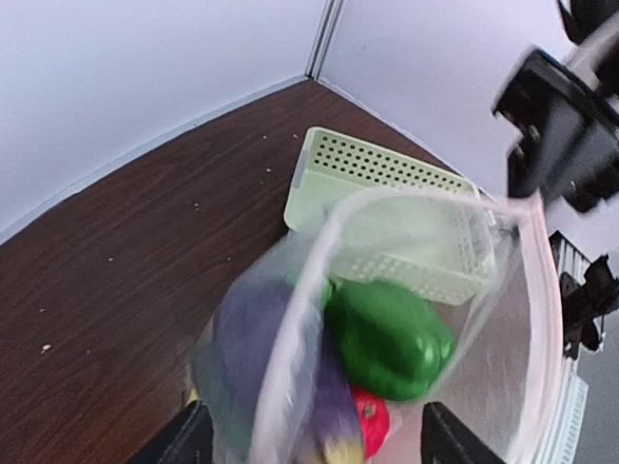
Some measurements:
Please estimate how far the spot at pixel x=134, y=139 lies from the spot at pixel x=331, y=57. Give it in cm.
51.1 cm
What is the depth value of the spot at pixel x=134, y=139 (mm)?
520 mm
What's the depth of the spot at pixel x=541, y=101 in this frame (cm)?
16.1 cm
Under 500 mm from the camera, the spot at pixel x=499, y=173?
No
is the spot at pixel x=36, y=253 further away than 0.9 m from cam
No
